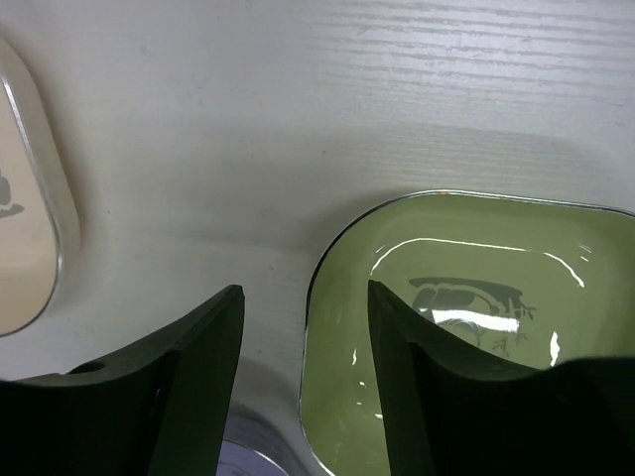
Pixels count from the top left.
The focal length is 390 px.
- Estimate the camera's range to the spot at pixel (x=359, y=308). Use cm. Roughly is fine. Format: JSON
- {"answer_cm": 18}
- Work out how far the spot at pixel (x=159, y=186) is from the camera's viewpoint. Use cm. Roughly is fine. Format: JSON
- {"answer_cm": 18}
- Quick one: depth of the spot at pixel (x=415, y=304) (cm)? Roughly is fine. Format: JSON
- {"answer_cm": 18}
